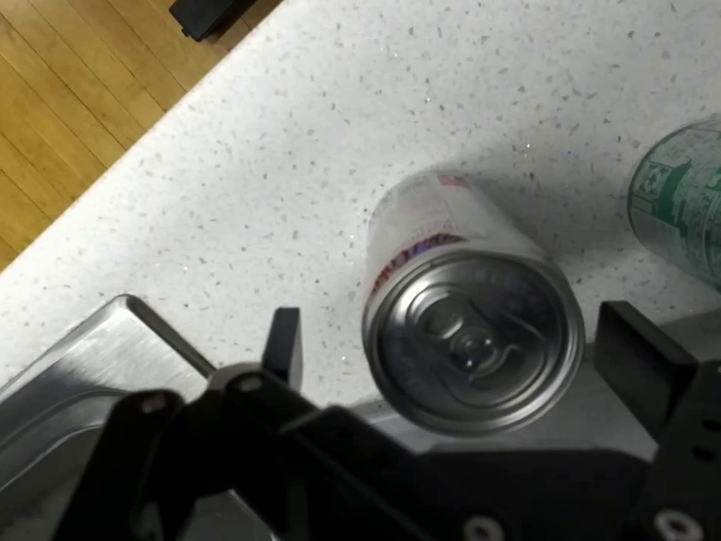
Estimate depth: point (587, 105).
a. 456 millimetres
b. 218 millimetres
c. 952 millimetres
b. 218 millimetres
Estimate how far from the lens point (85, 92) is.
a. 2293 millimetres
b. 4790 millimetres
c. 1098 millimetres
c. 1098 millimetres
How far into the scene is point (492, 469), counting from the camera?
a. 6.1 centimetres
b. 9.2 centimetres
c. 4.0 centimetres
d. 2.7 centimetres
b. 9.2 centimetres
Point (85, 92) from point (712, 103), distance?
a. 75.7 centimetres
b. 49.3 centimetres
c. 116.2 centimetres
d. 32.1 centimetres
c. 116.2 centimetres
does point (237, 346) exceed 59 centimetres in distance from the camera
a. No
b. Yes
a. No
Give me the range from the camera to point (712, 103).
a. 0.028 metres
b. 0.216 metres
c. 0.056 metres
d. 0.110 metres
b. 0.216 metres
